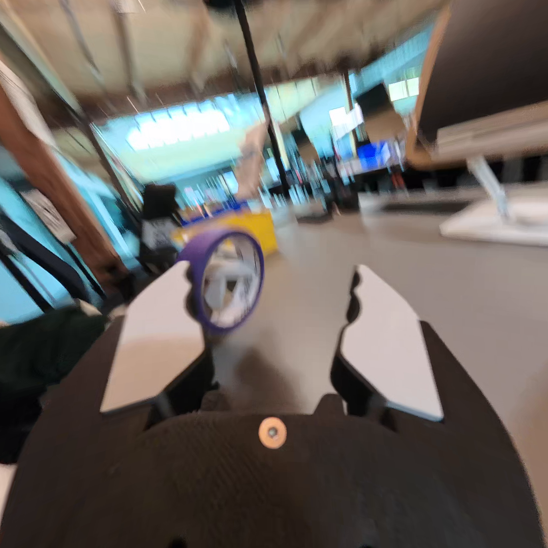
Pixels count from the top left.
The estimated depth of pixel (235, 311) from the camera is 0.225 m.
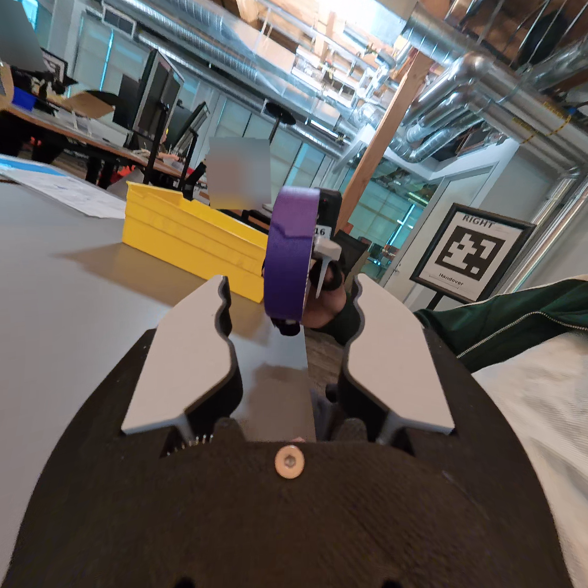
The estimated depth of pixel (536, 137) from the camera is 2.195 m.
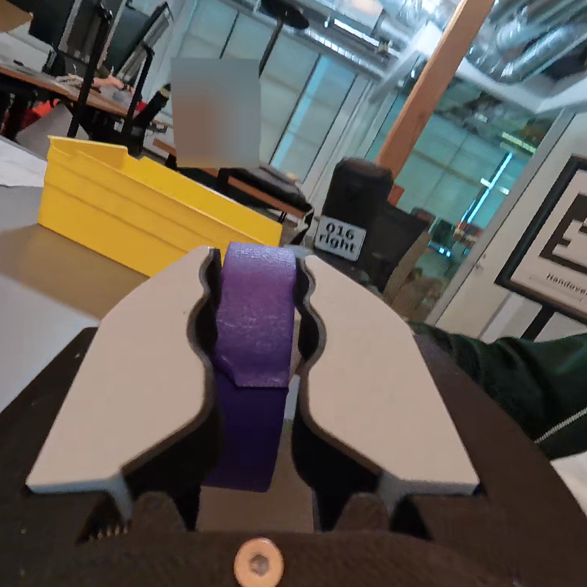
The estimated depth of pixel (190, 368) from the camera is 0.082 m.
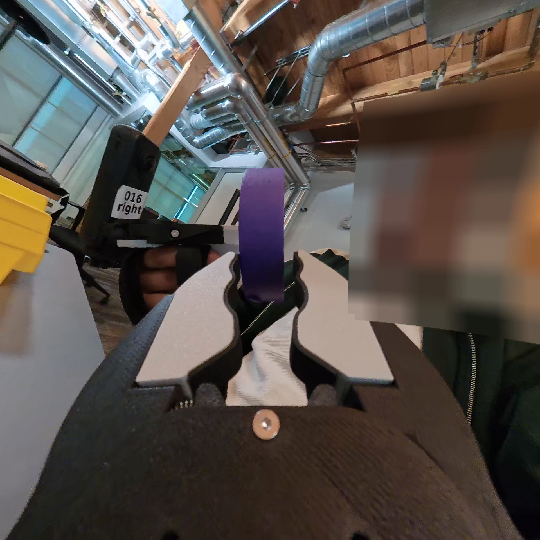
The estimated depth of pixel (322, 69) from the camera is 1.903 m.
